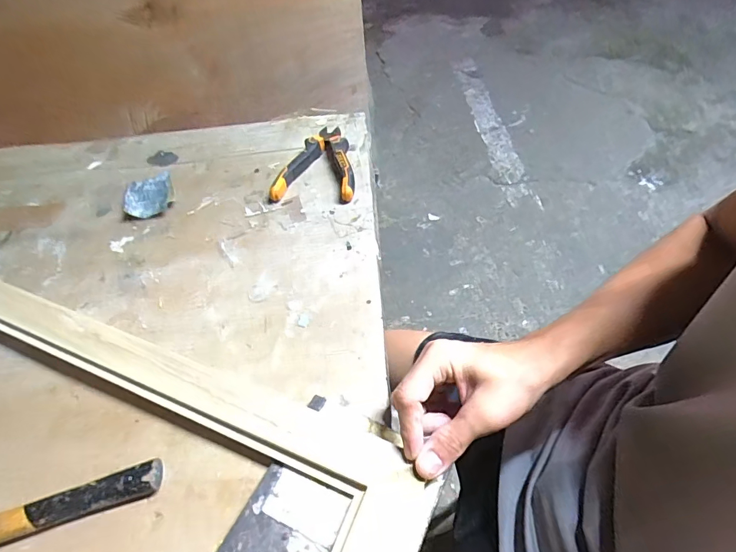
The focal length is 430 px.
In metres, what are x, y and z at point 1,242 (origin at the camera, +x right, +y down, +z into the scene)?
(-0.449, -0.041, 0.525)

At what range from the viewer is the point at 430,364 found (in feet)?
0.955

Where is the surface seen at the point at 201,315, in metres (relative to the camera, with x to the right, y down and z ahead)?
(-0.163, 0.038, 0.419)

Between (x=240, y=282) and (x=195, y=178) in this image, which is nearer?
(x=240, y=282)

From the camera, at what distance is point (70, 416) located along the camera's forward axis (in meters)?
0.359

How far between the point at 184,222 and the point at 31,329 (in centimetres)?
19.2

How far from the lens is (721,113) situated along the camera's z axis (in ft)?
6.071

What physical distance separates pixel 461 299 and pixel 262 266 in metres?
0.994

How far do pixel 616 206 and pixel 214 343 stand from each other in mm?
1623

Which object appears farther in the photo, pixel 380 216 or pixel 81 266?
pixel 380 216

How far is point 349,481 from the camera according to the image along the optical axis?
0.286 metres

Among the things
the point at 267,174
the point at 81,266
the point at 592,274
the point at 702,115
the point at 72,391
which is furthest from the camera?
the point at 702,115

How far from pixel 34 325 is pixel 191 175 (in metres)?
0.272

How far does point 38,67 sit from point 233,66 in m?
0.622

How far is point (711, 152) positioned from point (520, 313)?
114.6 cm

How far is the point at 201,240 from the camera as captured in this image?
49.7cm

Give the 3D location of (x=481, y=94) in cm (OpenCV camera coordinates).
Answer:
(58.4, -93.2, 219.5)

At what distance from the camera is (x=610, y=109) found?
1.904 metres

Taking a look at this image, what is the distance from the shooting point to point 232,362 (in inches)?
14.86

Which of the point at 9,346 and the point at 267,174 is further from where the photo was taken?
the point at 267,174

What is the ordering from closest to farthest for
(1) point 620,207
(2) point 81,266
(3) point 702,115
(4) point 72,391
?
(4) point 72,391 → (2) point 81,266 → (1) point 620,207 → (3) point 702,115

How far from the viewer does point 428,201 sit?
1.693 m

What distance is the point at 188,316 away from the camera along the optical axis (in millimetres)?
420
